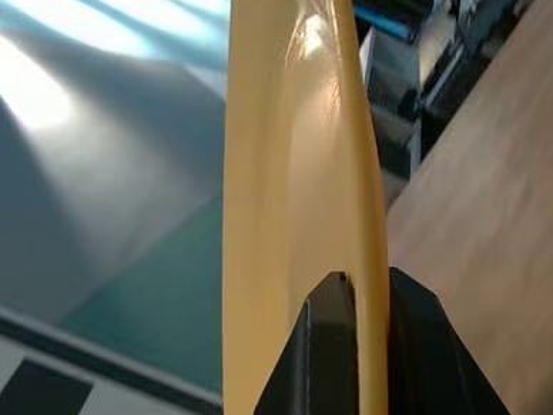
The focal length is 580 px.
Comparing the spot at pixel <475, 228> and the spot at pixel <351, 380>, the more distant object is the spot at pixel <475, 228>.
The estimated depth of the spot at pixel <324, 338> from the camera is 77 millimeters.
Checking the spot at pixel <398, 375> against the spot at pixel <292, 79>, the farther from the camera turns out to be the spot at pixel <292, 79>.
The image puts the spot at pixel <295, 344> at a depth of 79 millimeters.
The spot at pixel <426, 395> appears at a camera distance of 68 millimeters.
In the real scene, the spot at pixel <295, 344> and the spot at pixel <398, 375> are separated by 15 millimeters, point to point.
